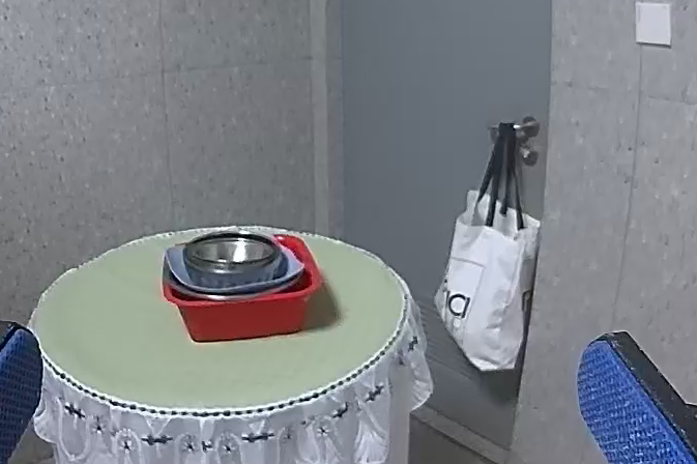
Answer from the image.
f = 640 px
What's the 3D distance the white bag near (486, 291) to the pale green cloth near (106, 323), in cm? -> About 93.6 cm, straight-line.
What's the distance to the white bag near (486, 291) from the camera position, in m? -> Somewhere near 1.485 m.
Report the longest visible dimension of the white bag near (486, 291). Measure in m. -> About 0.388 m.
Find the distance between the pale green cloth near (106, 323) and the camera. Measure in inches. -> About 36.2 in.
